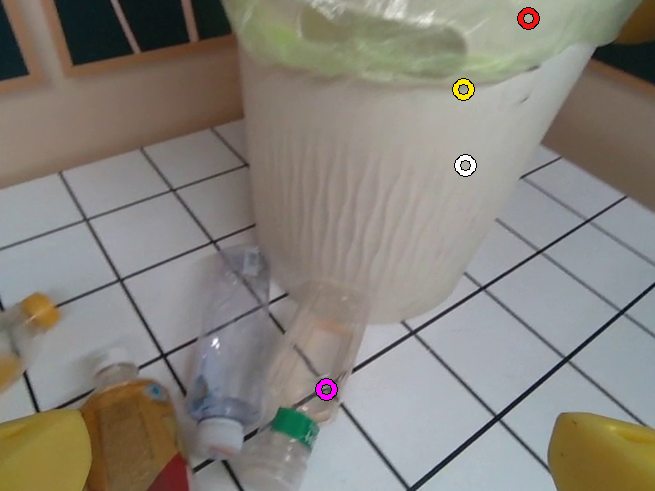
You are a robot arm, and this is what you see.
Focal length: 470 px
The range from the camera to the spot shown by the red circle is 225 millimeters.
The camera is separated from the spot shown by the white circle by 299 millimeters.
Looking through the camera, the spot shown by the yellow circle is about 254 millimeters away.
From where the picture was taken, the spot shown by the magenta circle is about 384 millimeters away.
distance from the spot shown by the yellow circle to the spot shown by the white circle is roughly 57 millimeters
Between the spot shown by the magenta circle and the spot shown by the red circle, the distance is 291 millimeters.
